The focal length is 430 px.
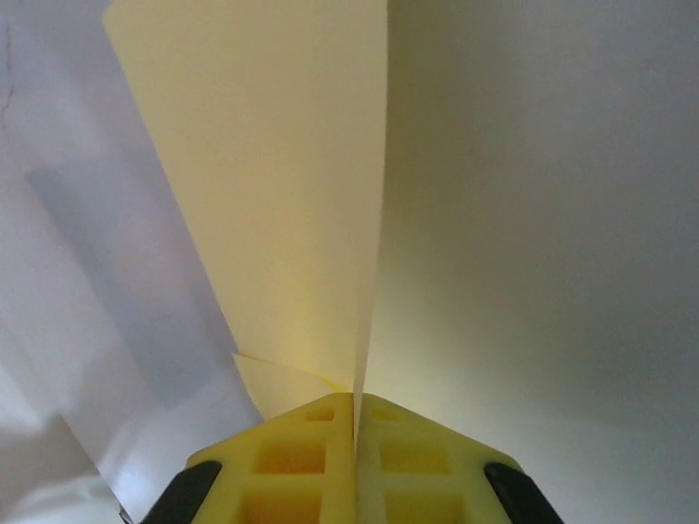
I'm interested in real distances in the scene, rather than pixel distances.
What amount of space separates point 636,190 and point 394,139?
41 mm

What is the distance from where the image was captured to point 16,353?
0.548 m

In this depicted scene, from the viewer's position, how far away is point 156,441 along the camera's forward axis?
0.298m

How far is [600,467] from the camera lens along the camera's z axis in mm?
86

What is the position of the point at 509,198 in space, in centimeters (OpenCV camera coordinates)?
(2.8, -1.1, 7.3)

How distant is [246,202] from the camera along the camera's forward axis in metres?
0.117

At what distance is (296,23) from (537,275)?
0.066 metres

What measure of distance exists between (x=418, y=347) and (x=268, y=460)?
4.5cm

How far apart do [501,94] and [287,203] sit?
2.25 inches

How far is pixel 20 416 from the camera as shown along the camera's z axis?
1.811 feet

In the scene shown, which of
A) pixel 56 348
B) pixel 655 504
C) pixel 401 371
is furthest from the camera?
pixel 56 348

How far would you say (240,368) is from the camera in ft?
0.542

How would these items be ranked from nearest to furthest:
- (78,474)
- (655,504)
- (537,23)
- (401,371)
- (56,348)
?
(537,23) → (655,504) → (401,371) → (56,348) → (78,474)

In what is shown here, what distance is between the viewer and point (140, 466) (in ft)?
1.260

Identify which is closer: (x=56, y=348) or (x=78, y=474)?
(x=56, y=348)

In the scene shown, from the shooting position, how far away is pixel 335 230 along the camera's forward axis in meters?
0.101

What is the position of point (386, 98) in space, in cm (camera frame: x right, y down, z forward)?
(0.7, -3.0, 7.9)

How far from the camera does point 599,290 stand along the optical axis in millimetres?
71

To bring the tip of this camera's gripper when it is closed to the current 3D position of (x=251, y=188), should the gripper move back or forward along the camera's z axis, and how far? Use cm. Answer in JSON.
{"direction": "forward", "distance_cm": 1.9}

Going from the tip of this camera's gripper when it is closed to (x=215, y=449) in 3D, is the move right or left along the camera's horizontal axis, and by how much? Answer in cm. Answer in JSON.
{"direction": "left", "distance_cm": 2.2}

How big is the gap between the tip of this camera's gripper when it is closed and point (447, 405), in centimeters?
2.6

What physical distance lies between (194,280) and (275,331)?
1.63 inches

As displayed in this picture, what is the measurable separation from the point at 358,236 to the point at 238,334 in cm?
7.6

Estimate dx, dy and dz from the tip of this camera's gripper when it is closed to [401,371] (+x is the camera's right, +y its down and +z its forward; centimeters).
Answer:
(1.2, -0.6, 1.6)

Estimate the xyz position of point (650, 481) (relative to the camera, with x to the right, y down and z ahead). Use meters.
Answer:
(0.058, 0.042, 0.081)

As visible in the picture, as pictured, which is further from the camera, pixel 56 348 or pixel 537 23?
pixel 56 348
